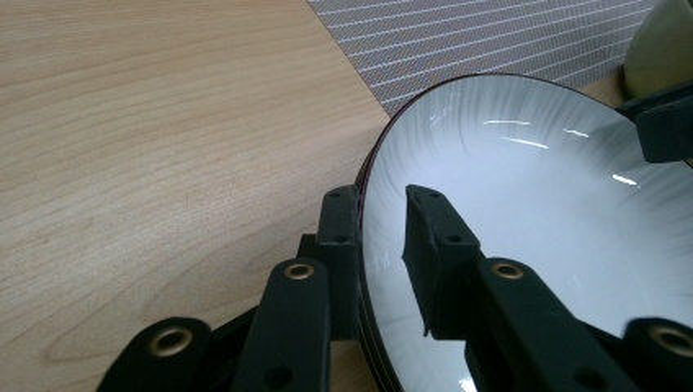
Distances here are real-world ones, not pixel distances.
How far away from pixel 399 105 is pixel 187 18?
0.426 feet

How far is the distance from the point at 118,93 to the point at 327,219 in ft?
0.462

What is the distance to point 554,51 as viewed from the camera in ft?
0.909

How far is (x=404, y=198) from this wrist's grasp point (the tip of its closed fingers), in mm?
40

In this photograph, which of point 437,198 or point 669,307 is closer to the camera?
point 437,198

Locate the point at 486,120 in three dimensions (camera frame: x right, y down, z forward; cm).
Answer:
(6.8, -3.8, 17.4)

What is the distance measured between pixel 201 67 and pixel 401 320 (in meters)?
0.159

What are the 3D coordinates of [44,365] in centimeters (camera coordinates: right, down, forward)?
(-9.9, 5.5, 11.5)

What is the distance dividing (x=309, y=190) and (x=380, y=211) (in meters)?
0.047

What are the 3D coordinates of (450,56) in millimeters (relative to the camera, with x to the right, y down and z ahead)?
(70, -96, 241)

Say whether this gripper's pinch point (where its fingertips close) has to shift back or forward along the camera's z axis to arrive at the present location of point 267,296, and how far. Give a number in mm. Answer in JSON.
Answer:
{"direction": "back", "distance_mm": 50}

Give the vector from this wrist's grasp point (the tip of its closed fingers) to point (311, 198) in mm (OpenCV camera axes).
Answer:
(-26, -7, 53)

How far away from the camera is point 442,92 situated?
0.155m

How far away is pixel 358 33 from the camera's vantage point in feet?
0.748

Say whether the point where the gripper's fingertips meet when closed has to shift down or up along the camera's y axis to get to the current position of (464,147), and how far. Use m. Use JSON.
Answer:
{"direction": "up", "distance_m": 0.032}

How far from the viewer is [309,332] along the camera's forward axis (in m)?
0.055

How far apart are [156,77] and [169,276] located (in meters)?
0.102

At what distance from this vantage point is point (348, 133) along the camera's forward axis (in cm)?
19.0

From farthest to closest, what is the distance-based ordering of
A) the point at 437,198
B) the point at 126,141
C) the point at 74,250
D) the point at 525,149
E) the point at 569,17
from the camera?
the point at 569,17, the point at 525,149, the point at 126,141, the point at 74,250, the point at 437,198

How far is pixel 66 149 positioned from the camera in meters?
0.149

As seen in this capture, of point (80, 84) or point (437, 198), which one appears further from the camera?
point (80, 84)

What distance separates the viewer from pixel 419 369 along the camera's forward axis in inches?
4.36

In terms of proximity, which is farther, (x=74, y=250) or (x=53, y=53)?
(x=53, y=53)

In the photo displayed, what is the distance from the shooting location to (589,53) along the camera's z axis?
28.8cm

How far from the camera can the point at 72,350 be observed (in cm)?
11.9

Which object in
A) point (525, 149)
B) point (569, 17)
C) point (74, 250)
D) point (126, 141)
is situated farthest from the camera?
point (569, 17)
